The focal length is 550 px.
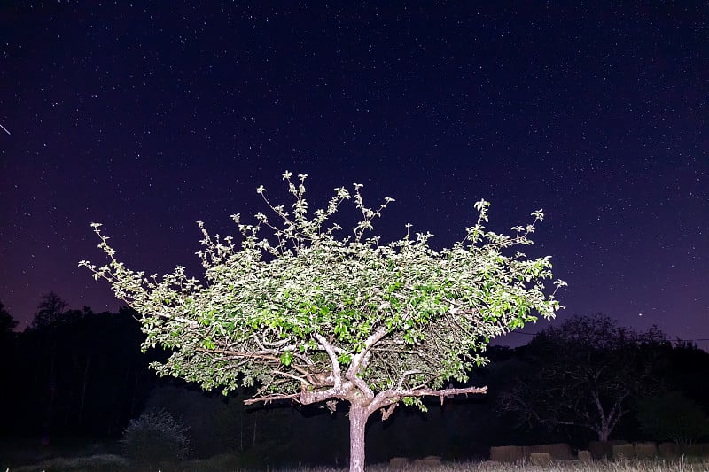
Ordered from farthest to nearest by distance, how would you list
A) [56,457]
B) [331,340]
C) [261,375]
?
[56,457]
[261,375]
[331,340]

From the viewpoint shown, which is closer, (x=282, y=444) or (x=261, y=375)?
(x=261, y=375)

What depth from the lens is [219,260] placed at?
17469 mm

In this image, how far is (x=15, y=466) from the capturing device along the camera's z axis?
47469 millimetres

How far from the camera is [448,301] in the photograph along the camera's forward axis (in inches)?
546

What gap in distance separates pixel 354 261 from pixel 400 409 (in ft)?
170

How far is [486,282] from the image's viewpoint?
14.0 metres

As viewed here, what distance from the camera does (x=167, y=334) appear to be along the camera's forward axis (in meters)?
16.5

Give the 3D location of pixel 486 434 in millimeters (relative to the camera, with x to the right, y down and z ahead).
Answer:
(15730, 23569, 65000)

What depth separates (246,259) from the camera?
633 inches

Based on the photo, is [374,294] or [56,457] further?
[56,457]

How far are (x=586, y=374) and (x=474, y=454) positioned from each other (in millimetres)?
15113

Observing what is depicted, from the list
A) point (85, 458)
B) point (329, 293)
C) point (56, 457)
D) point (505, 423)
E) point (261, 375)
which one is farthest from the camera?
point (505, 423)

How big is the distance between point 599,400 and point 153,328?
48217mm

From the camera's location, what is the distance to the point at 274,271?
52.2 feet

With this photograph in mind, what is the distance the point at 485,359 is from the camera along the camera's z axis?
2030 centimetres

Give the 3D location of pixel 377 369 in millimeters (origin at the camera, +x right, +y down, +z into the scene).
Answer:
(922, 5255, 21500)

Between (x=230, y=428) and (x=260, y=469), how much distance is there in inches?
292

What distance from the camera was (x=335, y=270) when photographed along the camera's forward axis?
15.1m

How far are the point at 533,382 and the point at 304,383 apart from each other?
4004 cm

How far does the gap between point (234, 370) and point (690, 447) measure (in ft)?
110

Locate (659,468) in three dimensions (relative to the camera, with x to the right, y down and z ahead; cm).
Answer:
(1289, 980, 2311)

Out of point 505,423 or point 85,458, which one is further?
point 505,423
